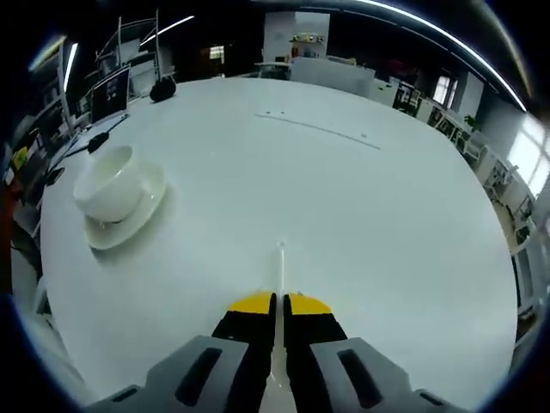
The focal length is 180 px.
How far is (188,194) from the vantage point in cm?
20.7

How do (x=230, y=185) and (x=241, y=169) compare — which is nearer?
(x=230, y=185)

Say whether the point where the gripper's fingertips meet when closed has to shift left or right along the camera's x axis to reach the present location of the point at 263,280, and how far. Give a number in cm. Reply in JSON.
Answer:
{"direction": "left", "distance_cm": 2.5}

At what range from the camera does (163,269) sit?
140mm

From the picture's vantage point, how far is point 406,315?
117 mm

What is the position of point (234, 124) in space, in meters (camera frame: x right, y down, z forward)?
(-0.095, -0.176, 0.348)

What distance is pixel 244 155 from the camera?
266 mm

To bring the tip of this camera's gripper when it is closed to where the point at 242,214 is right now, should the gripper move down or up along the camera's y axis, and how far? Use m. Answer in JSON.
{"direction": "up", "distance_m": 0.048}

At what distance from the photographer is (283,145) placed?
28.9 centimetres

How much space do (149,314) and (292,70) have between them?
114.8 cm

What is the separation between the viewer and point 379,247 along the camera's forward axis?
16.8 cm

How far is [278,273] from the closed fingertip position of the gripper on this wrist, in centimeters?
2.5

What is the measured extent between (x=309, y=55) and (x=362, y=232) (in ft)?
12.96

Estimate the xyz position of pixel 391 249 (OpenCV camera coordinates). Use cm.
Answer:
(12.2, 4.5, 16.7)

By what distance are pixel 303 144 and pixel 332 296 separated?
24.4 centimetres

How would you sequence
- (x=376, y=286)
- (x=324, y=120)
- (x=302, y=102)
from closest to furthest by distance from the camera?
(x=376, y=286) → (x=324, y=120) → (x=302, y=102)

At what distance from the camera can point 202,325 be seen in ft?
0.37

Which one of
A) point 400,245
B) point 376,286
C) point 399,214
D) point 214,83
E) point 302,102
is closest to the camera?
point 376,286

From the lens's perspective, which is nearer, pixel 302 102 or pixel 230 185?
pixel 230 185

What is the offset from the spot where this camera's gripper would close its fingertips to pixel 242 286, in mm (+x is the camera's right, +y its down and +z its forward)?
(-42, 10, 12)

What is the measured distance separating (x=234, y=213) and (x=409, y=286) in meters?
0.20

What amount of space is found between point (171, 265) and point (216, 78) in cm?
121.7

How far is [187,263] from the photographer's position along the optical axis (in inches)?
5.82

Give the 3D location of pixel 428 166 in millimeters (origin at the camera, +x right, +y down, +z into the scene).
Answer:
(340, -93, 303)

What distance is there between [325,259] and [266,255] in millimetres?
54

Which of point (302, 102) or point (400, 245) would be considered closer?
point (400, 245)

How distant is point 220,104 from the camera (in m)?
0.46
